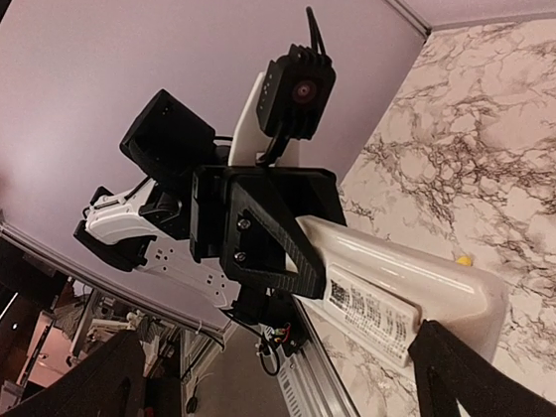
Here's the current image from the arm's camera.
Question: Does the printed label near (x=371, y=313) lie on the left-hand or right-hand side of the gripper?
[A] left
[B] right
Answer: [B] right

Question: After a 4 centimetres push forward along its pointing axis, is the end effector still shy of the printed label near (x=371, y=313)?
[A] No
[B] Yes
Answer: [A] No

